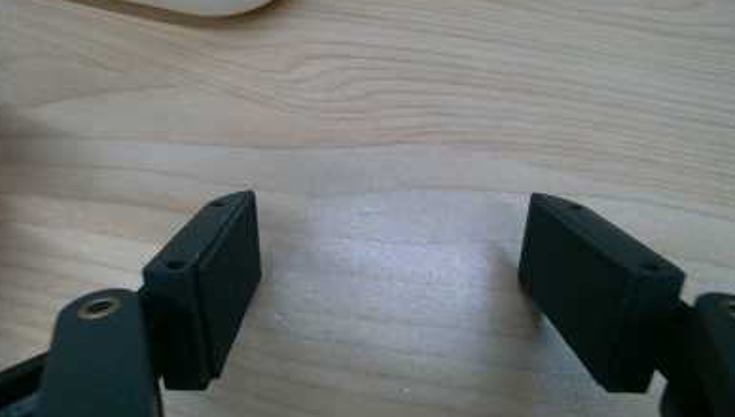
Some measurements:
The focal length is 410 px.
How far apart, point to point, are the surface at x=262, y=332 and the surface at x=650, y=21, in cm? approx. 17.3 cm
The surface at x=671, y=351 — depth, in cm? approx. 6.2 cm
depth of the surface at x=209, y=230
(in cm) approx. 7.4 cm
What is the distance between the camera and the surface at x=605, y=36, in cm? approx. 14.9 cm
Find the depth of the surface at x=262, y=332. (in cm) approx. 9.7 cm
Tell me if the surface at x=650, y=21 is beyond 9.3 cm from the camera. yes
